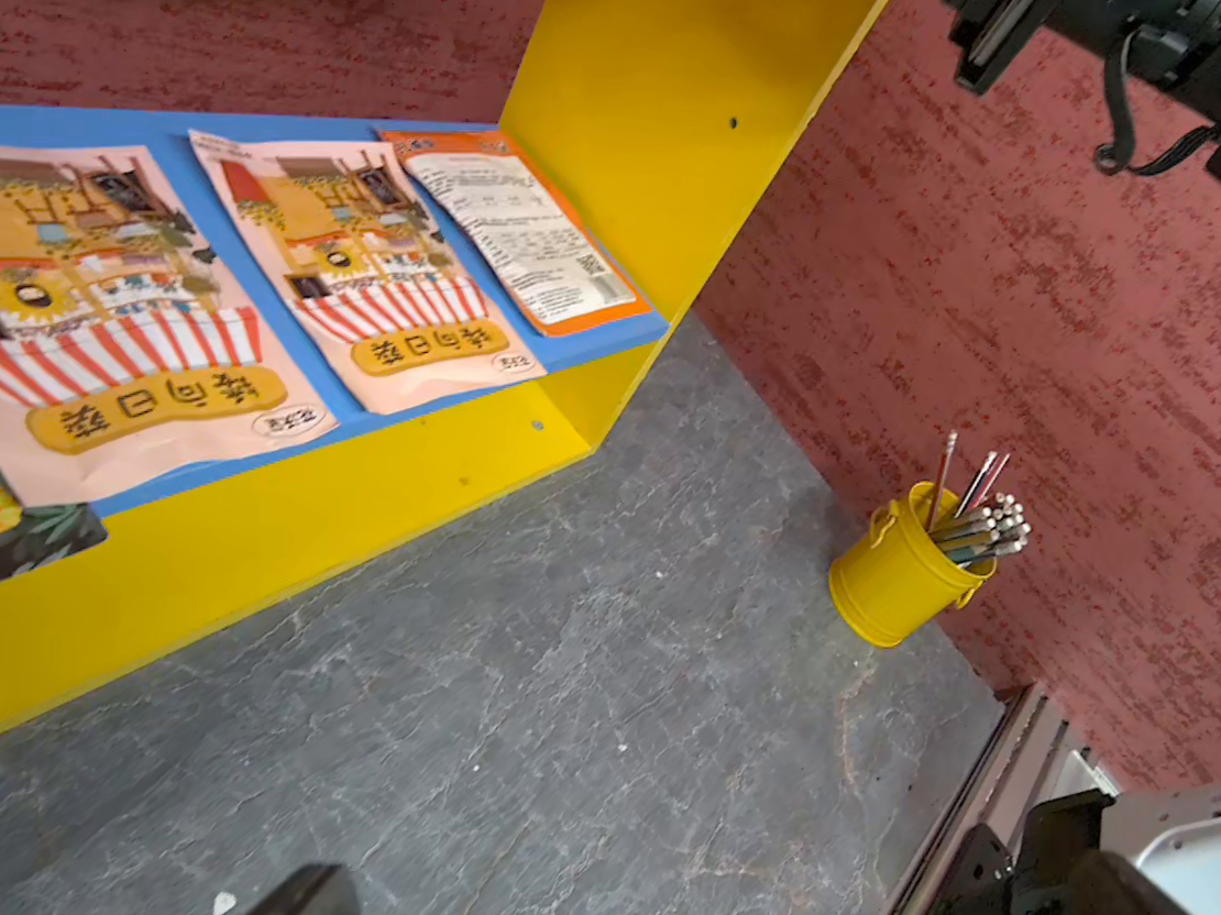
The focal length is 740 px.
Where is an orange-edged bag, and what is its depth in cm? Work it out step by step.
Pixel: (552, 266)
Endpoints: (441, 132), (601, 325)
Span in the image = sqrt((601 - 441)**2 + (325 - 132)**2) = 251 px
Physical span ~ 17.0 cm
Distance from the camera = focal length * physical span / span in the image = 740 * 17.0 / 251 = 50.1 cm
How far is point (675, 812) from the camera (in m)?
0.47
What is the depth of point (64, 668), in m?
0.34
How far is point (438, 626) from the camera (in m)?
0.46
